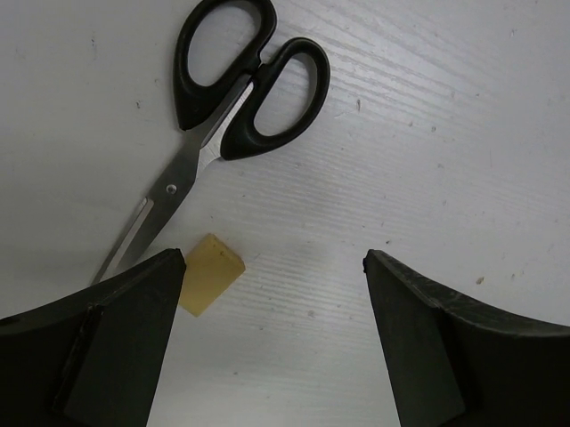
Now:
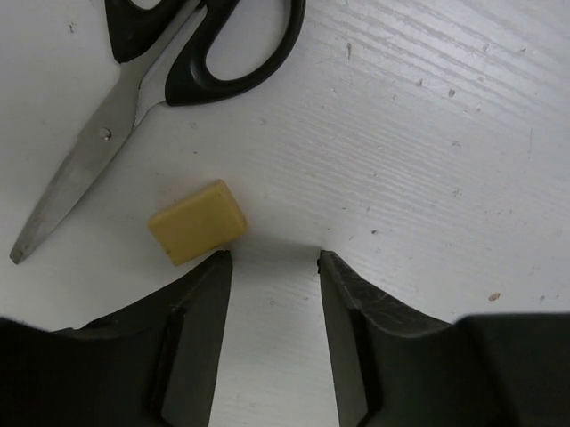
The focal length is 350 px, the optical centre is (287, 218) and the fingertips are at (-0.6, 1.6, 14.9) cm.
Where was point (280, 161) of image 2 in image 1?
[313, 194]
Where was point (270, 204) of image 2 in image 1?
[306, 230]
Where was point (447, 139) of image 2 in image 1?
[434, 163]
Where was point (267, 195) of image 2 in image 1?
[303, 223]
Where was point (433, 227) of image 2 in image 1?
[430, 232]
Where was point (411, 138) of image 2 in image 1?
[409, 165]
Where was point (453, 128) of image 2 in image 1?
[437, 155]
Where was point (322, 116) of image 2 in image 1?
[342, 156]
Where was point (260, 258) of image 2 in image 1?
[300, 276]
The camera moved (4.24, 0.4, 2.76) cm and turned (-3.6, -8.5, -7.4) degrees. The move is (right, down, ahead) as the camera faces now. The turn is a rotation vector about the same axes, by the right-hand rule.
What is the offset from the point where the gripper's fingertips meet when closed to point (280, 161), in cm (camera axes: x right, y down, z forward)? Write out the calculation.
Match in image 1: (313, 194)
Lens distortion: small
With the camera's turn undone = (313, 194) rotated by (3.6, 8.5, 7.4) degrees = (371, 178)
Parallax in x = 371 - 280 = 91 px
Pixels from centre = 371 - 287 = 84 px
Depth = (focal length · move right - pixels from centre · move ahead) / parallax = (350 · 4.24 - 84 · 2.76) / 91 = (1484 - 231.84) / 91 = 1252.16 / 91 = 13.8 cm
Right of the camera = (x - centre x) · depth / focal length = (280 - 287) · 13.8 / 350 = -0.3 cm
Down from the camera = (y - centre y) · depth / focal length = (161 - 218) · 13.8 / 350 = -2.2 cm
From the fingertips = (right, down, depth) - fingertips = (-0.3, -2.2, 13.8) - (-0.6, 1.6, 14.9) = (0.3, -3.8, -1.1) cm
Is that point where the fingertips would close? no
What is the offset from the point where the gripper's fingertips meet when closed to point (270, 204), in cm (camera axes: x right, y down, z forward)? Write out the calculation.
Match in image 1: (306, 230)
Lens distortion: small
With the camera's turn undone = (306, 230) rotated by (3.6, 8.5, 7.4) degrees = (358, 214)
Parallax in x = 358 - 270 = 88 px
Pixels from centre = 358 - 287 = 71 px
Depth = (focal length · move right - pixels from centre · move ahead) / parallax = (350 · 4.24 - 71 · 2.76) / 88 = (1484 - 195.96) / 88 = 1288.04 / 88 = 14.6 cm
Right of the camera = (x - centre x) · depth / focal length = (270 - 287) · 14.6 / 350 = -0.7 cm
Down from the camera = (y - centre y) · depth / focal length = (204 - 218) · 14.6 / 350 = -0.6 cm
From the fingertips = (right, down, depth) - fingertips = (-0.7, -0.6, 14.6) - (-0.6, 1.6, 14.9) = (-0.1, -2.2, -0.3) cm
Is that point where the fingertips would close? maybe
